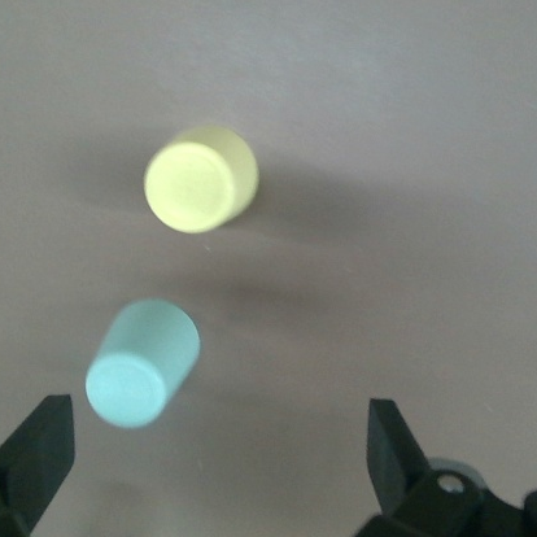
### Moving your eyes upward from the bottom of the picture, which do you hit first: the yellow cup located at x=201, y=177 or the light blue cup located at x=149, y=348?
The light blue cup

### Starting from the middle of the photo, should the arm slide left or right to touch the light blue cup located at x=149, y=348?
Left

